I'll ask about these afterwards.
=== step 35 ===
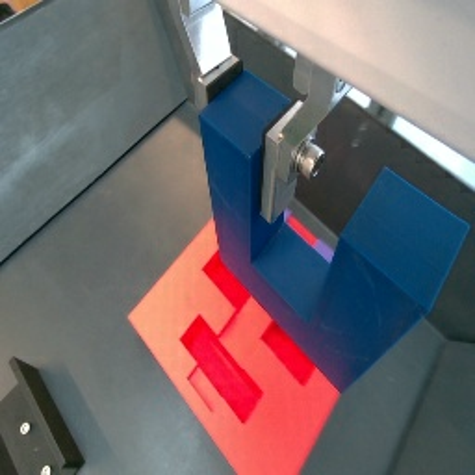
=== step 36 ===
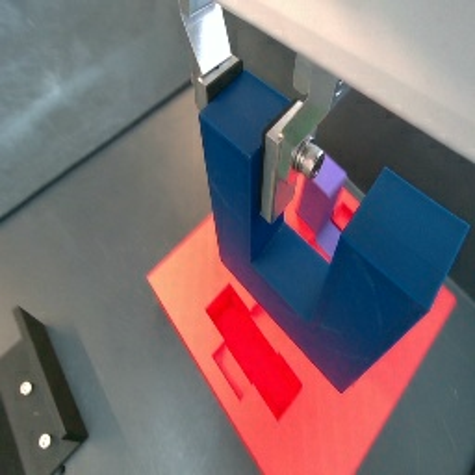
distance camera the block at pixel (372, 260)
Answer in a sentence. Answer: The distance from the camera to the block at pixel (372, 260) is 97 millimetres.
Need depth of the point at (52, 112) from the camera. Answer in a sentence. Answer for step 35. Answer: The camera is separated from the point at (52, 112) by 465 millimetres.
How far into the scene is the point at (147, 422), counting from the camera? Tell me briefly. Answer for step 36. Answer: The point at (147, 422) sits 305 millimetres from the camera.
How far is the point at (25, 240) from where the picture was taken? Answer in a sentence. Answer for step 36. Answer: By my estimate, the point at (25, 240) is 391 millimetres from the camera.
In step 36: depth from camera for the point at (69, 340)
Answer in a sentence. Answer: The point at (69, 340) lies at roughly 339 millimetres from the camera.
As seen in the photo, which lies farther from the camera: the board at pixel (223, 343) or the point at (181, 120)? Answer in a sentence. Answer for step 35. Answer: In terms of distance to the camera, between the board at pixel (223, 343) and the point at (181, 120) the larger belongs to the point at (181, 120).
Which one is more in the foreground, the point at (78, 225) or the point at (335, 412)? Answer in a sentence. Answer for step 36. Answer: Depth-wise, of the point at (78, 225) and the point at (335, 412), the nearer is the point at (335, 412).
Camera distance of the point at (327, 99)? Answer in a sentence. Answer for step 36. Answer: The point at (327, 99) has a depth from the camera of 104 millimetres.
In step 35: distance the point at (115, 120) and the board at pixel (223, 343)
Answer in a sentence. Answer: The vector from the point at (115, 120) to the board at pixel (223, 343) has a length of 359 millimetres.
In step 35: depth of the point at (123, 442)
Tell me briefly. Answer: The point at (123, 442) is at a depth of 353 millimetres.
